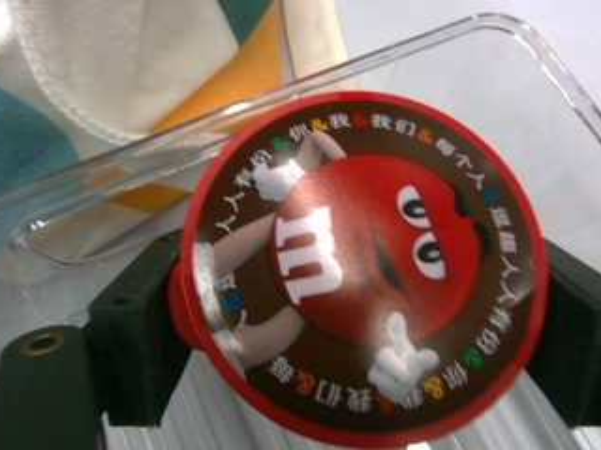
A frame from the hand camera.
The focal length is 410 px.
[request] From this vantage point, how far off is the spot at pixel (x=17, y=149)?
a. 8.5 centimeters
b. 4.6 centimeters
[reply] a.
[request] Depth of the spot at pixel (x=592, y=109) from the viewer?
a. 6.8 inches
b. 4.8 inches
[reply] a.
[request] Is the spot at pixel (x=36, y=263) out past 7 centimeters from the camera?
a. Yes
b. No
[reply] a.
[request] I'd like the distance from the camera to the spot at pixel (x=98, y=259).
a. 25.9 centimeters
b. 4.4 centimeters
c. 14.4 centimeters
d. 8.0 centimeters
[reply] c.
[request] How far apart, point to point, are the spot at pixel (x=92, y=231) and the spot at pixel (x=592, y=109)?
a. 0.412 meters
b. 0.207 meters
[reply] b.
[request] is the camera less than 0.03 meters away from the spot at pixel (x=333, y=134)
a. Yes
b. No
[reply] b.
